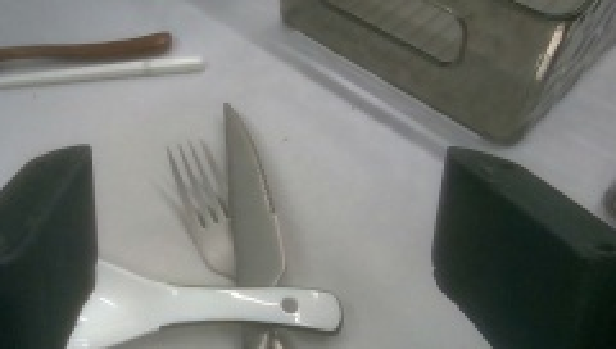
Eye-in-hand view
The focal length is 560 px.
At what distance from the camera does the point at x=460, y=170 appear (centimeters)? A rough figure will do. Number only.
10

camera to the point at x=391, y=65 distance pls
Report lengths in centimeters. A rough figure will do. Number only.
29

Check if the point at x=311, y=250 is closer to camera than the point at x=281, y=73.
yes

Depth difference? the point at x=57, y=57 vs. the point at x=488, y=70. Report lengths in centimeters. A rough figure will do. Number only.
6

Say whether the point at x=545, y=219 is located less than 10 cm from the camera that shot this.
yes

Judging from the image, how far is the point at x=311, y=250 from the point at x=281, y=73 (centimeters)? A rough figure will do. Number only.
11

